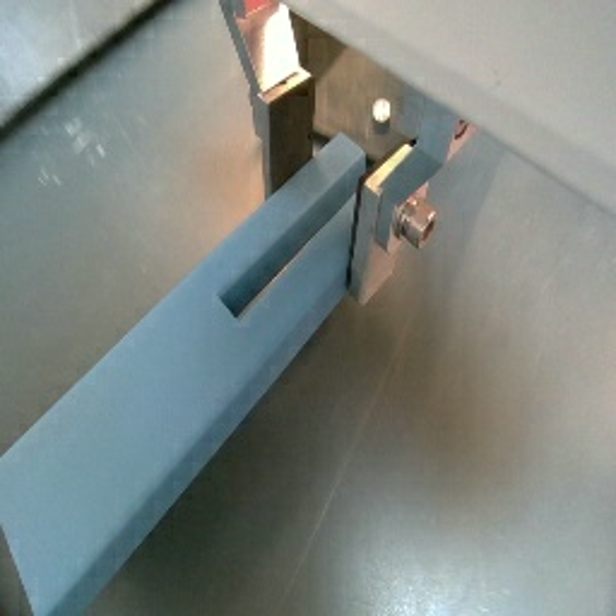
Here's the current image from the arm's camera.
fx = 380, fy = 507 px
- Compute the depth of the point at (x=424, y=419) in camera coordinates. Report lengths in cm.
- approx. 14.6 centimeters
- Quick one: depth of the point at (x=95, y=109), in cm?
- approx. 24.2 centimeters
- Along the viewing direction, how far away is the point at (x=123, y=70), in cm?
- approx. 26.0 centimeters
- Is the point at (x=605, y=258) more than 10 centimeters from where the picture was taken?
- yes
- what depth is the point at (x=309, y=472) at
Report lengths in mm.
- approx. 139 millimeters
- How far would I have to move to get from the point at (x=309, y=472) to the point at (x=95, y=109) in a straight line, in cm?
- approx. 22.2 centimeters
